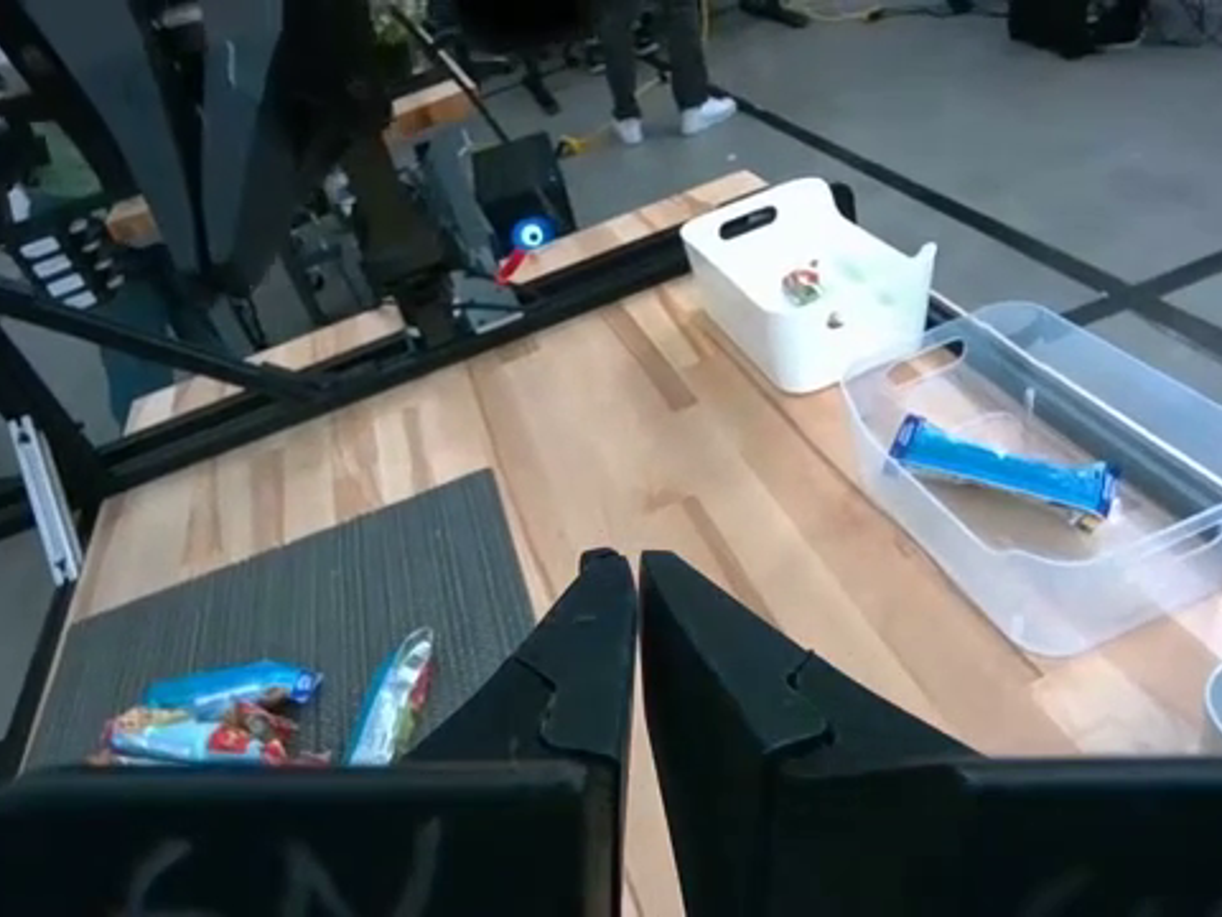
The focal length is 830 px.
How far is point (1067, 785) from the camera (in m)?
0.036
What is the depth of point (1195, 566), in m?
0.404
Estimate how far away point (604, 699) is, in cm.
6.7
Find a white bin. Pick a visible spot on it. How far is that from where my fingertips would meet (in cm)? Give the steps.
Where the fingertips would meet: pixel (650, 595), depth: about 10.9 cm
White bin: pixel (782, 230), depth: about 74.3 cm
Forward = object depth - fingertip depth = 74.3 - 10.9 = 63.4 cm
Right of the fingertips: about 18.0 cm
Down from the fingertips: about -21.8 cm
Distance = sqrt(forward^2 + right^2 + down^2) = sqrt(63.4^2 + 18.0^2 + (-21.8)^2) = 69.4 cm
